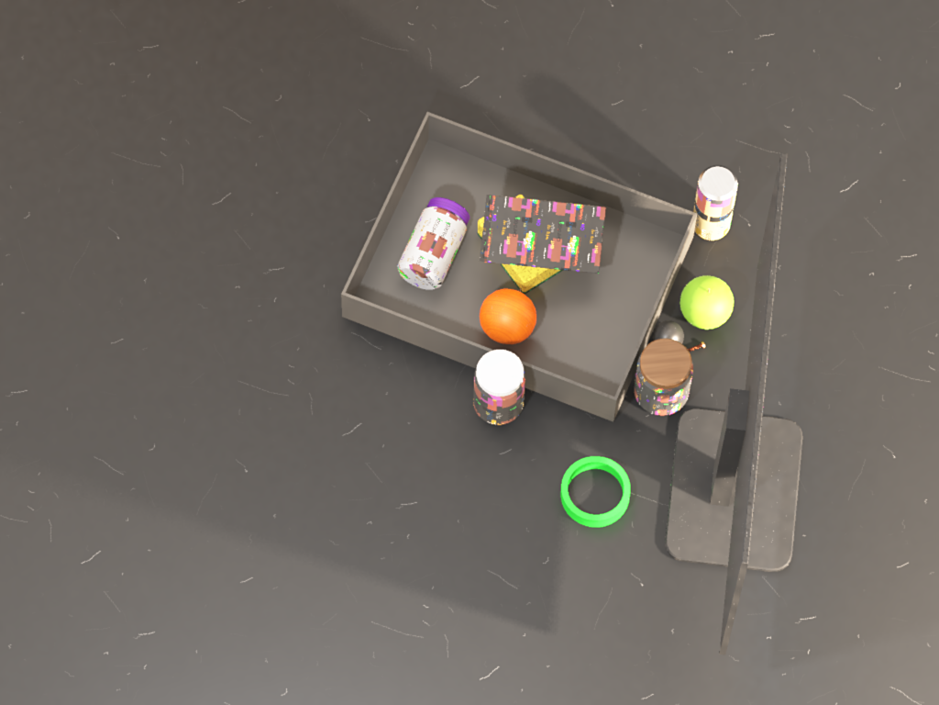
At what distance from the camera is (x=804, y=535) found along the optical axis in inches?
191.18

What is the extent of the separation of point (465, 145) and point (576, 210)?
0.22 metres

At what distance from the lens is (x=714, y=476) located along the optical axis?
480.5 centimetres

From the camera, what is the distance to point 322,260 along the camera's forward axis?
16.424ft

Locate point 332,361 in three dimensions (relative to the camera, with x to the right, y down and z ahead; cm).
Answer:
(-18.7, 1.2, 494.6)

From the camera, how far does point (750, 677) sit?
4.78 meters

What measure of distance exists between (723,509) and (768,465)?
90 millimetres

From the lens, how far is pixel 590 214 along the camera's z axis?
16.190ft

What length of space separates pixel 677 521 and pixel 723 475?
0.412 feet

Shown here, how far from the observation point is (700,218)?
4.98m

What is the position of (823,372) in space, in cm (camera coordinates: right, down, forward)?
(48.3, 2.7, 495.1)

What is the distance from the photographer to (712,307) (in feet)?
16.14

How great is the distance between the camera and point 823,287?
5001mm

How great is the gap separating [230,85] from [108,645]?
84.1 centimetres

